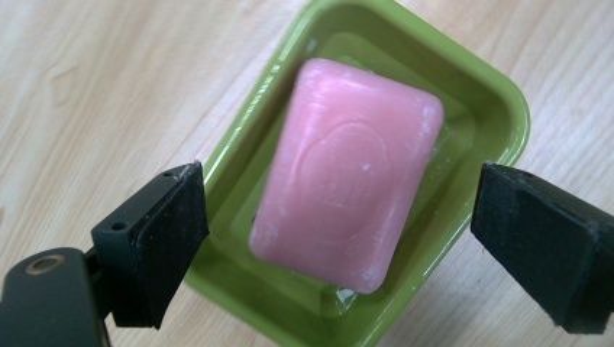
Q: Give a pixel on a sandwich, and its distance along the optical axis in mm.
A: No sandwich in view, so I can't say.
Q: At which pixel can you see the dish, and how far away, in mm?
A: column 498, row 109, 111 mm
